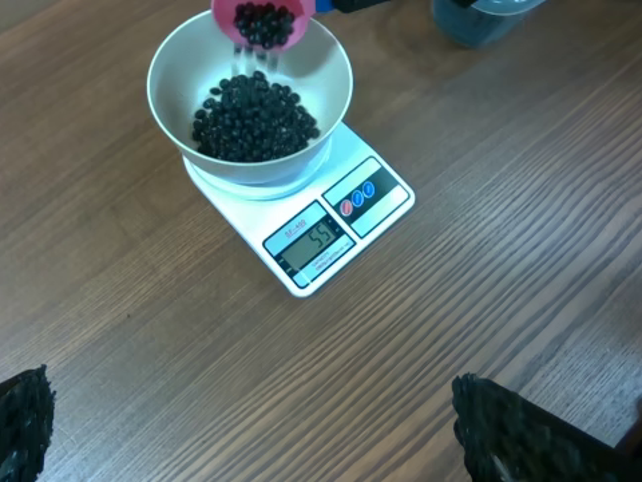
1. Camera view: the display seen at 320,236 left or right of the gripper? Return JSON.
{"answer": "right"}
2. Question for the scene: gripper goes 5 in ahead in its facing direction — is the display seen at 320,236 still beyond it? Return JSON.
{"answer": true}
